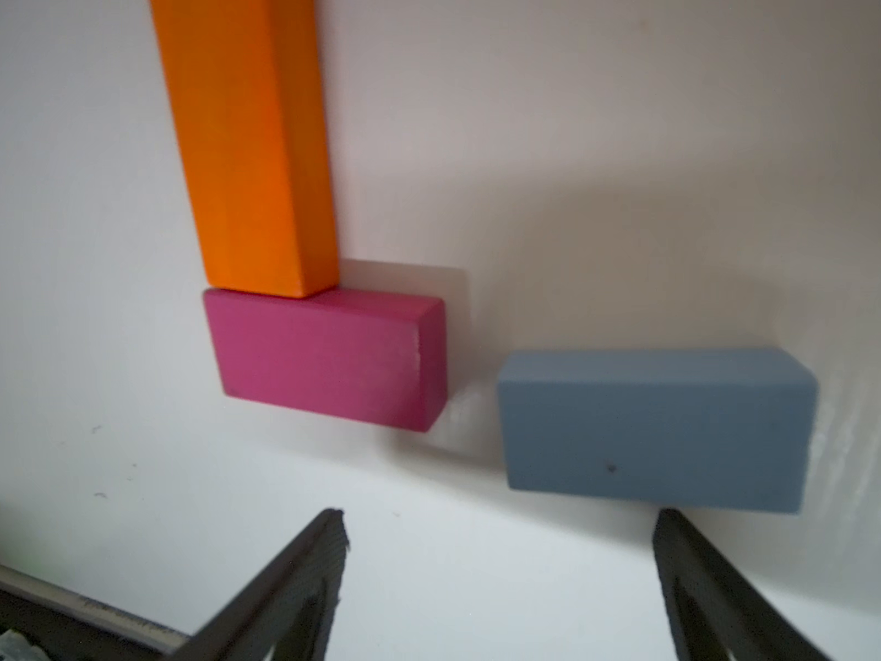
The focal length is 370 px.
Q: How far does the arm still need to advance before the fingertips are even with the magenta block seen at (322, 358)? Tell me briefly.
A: Something like 1.6 centimeters.
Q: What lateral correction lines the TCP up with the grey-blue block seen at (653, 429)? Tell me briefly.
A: Estimate: 3.2 centimeters to the right.
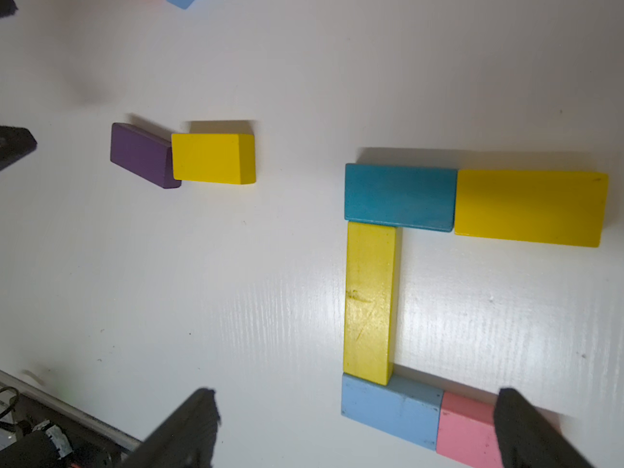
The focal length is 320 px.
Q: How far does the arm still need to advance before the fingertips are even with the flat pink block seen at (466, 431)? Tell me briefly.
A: Something like 4.8 centimeters.
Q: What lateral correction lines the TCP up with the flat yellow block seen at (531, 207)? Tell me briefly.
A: Estimate: 8.0 centimeters to the right.
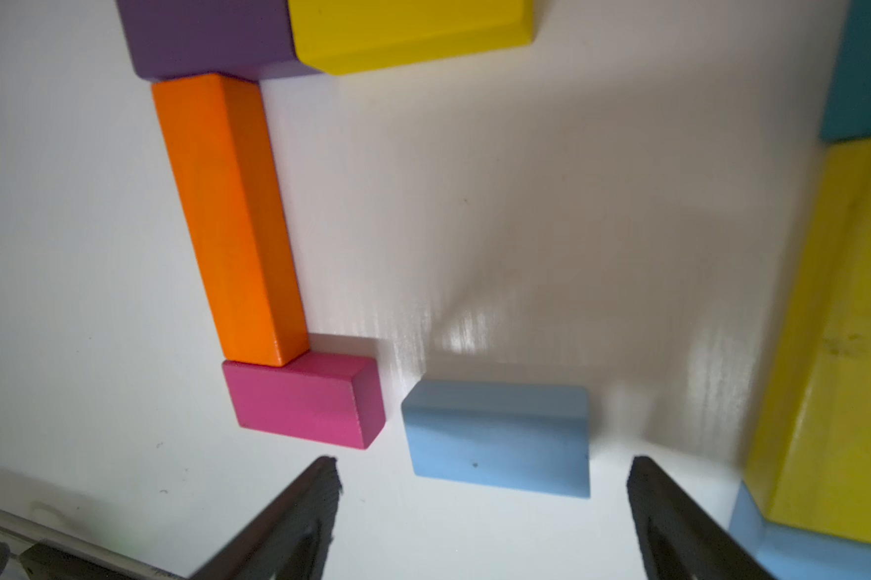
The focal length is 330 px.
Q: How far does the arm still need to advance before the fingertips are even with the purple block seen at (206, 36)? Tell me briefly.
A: Something like 5.3 centimeters.
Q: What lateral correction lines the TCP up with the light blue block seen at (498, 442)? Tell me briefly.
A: Estimate: 0.6 centimeters to the right.
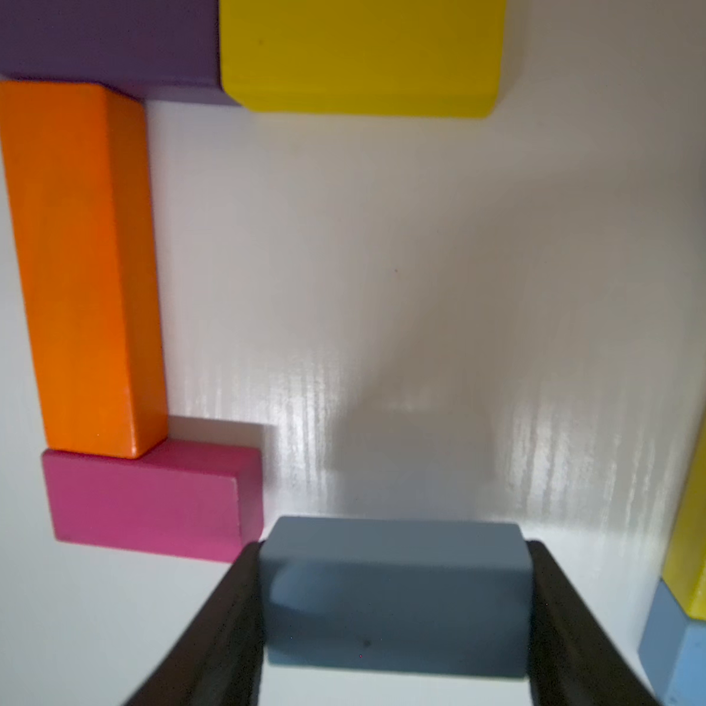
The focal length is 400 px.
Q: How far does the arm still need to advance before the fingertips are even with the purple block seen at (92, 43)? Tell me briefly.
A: Something like 5.1 centimeters.
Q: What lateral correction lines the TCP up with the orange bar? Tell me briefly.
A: Estimate: 8.1 centimeters to the left.
